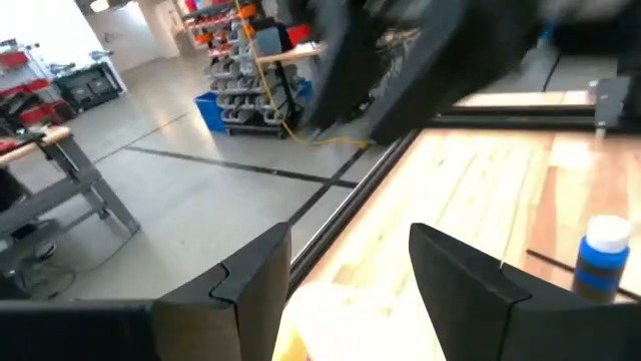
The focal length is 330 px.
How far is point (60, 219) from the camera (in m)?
2.42
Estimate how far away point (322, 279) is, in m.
0.45
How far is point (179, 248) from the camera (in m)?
2.08
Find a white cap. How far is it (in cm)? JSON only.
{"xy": [608, 235], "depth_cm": 27.5}
